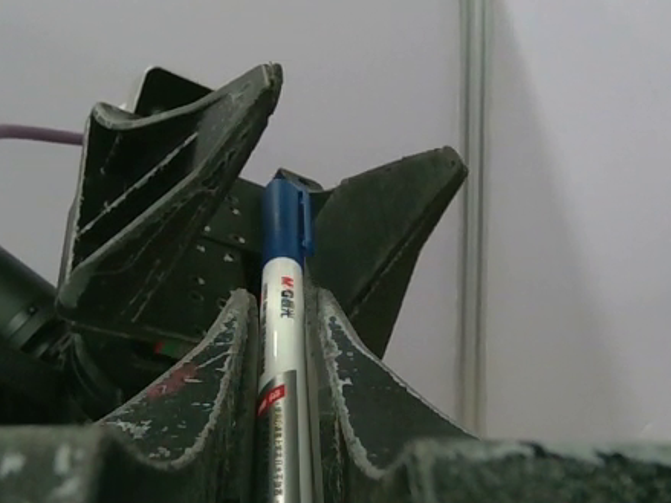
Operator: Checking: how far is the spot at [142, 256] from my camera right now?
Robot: I'd say 17.3 centimeters.
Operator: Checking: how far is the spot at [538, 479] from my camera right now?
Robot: I'd say 3.4 centimeters.
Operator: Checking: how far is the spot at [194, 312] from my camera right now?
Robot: I'd say 20.7 centimeters.
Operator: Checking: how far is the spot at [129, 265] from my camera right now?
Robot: I'd say 17.4 centimeters.
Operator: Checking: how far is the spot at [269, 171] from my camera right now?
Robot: I'd say 79.2 centimeters.
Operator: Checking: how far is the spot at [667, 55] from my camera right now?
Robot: I'd say 73.9 centimeters.
